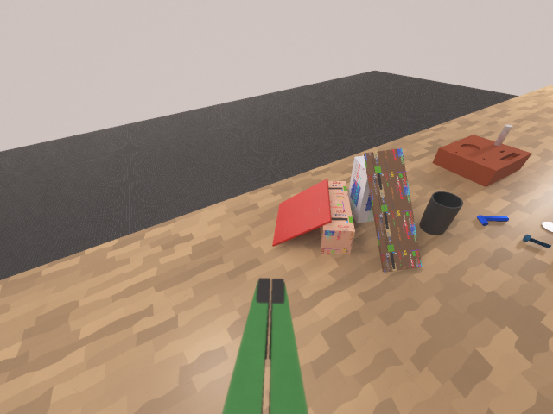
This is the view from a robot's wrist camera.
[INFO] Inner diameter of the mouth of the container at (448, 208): 3.6 centimeters
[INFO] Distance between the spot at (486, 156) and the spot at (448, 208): 24.5 centimeters
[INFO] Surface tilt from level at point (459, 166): 90 degrees
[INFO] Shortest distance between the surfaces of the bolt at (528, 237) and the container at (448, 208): 10.0 centimeters
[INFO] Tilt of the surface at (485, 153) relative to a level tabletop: 0 degrees
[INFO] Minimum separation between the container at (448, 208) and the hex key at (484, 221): 5.9 centimeters
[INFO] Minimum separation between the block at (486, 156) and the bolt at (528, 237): 13.3 centimeters
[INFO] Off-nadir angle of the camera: 49 degrees
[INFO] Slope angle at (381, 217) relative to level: 46 degrees
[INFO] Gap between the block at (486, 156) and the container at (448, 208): 16.1 centimeters
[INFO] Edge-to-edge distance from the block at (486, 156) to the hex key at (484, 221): 9.2 centimeters
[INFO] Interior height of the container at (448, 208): 5.7 centimeters
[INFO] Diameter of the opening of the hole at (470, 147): 3.4 centimeters
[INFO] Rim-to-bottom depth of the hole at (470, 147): 0.5 centimeters
